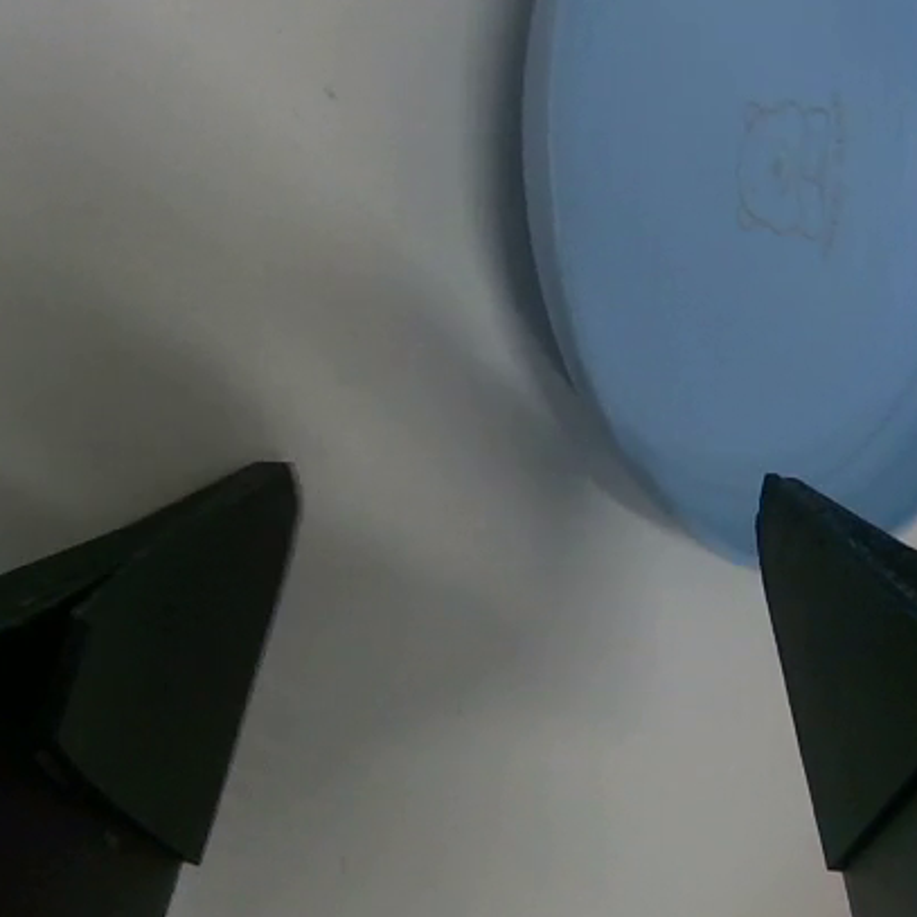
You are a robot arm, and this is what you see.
> Under 74 mm from my fingertips to the blue plate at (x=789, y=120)?
no
